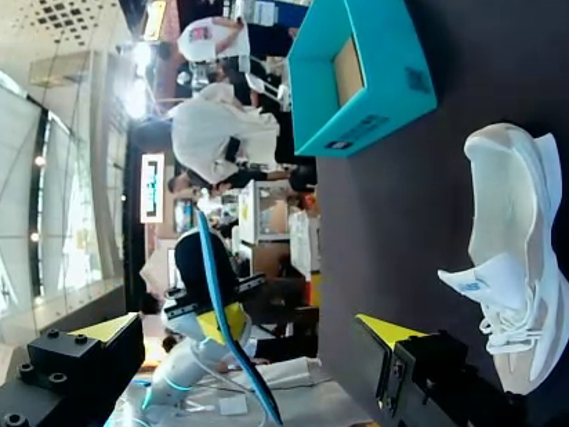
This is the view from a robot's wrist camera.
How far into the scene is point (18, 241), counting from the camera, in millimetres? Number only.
3692
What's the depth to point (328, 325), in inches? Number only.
34.8
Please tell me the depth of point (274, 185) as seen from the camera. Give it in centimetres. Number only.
302.5
